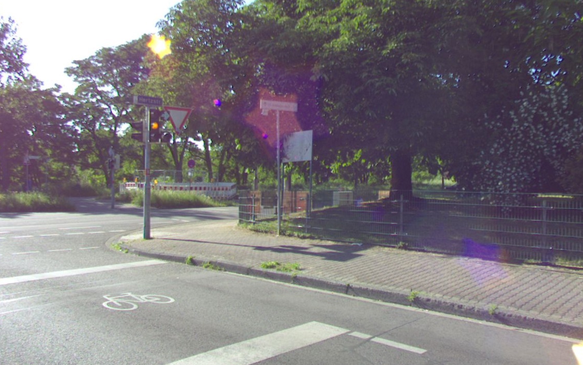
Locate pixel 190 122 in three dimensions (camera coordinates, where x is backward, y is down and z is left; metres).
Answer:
(-15.57, -1.74, 3.01)

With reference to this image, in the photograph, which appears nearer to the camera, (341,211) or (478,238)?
(478,238)

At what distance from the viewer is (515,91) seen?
38.6ft

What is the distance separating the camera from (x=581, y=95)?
11173 millimetres

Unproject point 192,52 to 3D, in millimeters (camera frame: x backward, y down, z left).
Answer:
(-16349, -3999, 3142)

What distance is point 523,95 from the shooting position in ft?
36.6

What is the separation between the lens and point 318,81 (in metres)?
16.0

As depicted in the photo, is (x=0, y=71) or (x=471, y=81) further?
(x=0, y=71)

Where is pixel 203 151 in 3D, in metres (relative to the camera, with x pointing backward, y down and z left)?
(-60.11, -3.49, 10.13)

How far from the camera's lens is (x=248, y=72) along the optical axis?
14700mm

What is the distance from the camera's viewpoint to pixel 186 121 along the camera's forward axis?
1529 centimetres

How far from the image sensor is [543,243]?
8.26 meters

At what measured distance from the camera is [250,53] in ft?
44.2

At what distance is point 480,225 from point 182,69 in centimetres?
925

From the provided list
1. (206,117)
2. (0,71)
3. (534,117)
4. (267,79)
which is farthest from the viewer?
(0,71)

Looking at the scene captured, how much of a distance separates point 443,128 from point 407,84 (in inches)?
59.7

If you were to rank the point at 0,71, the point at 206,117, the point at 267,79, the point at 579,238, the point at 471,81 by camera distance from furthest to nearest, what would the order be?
the point at 0,71 > the point at 206,117 > the point at 267,79 > the point at 471,81 > the point at 579,238

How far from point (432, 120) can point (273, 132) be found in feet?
14.2

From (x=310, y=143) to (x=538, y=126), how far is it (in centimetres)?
544

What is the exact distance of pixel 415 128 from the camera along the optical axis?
455 inches

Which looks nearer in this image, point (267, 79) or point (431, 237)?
point (431, 237)

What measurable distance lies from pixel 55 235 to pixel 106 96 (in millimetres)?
38038

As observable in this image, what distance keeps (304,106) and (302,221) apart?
3.56m
